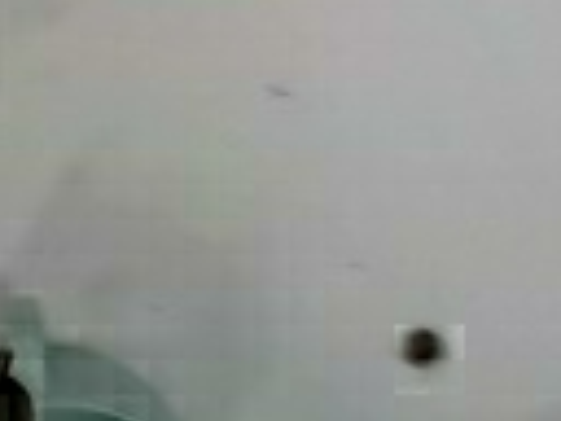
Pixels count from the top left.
(1) The point at <260, 63>: less than 20 centimeters from camera? Reply YES or NO.
Solution: NO.
(2) What's the depth of the point at <216, 234> in this frame?
Solution: About 53.4 centimeters.
(3) Please report the distance between the lens and the point at <427, 296>.
Solution: About 54.5 centimeters.
(4) I need to know if the point at <89, 410> is closer than 120 centimeters to the camera. Reply YES or NO.
Solution: YES.
(5) How far into the scene is the point at <146, 120>, counting from the camera?
Solution: About 52.8 centimeters.
(6) Next, the distance between the point at <89, 410> and the point at <146, 120>.
Solution: About 11.5 centimeters.
(7) So how far away from us is the point at <24, 357> in this picture?
Solution: About 51.5 centimeters.
(8) Q: distance between the point at <260, 63> and the point at <24, 357>?
Solution: About 14.8 centimeters.
